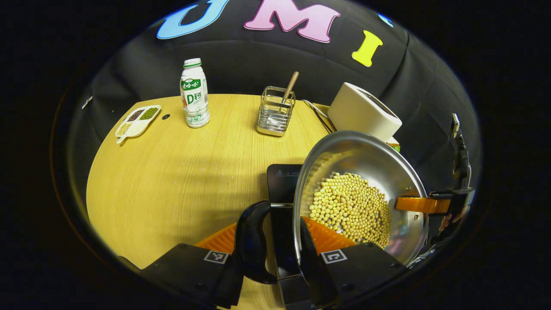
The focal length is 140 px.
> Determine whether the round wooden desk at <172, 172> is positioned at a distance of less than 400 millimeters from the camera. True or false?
True.
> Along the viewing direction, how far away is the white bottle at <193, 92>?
225 millimeters.
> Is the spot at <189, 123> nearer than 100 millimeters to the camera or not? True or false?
False.
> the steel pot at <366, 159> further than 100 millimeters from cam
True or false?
True.
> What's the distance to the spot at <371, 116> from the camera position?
248 millimeters.
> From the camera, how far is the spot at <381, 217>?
176 millimeters.
